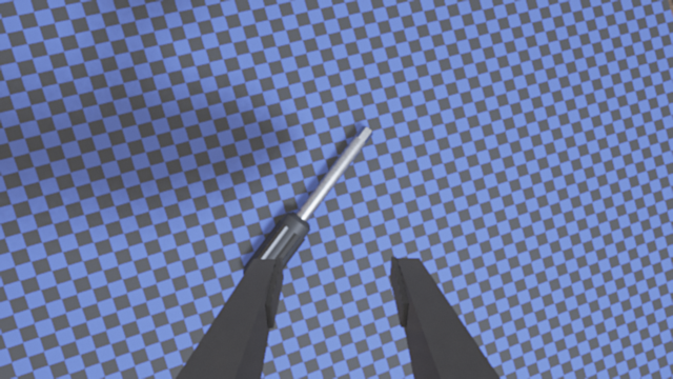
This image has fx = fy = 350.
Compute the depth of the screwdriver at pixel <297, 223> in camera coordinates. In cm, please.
Approximately 22.3 centimeters
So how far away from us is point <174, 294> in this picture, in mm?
Approximately 231 millimeters
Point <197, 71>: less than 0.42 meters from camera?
Yes
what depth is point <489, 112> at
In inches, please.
Approximately 10.5 inches
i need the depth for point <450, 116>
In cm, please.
Approximately 26.1 centimeters
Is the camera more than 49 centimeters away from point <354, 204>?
No
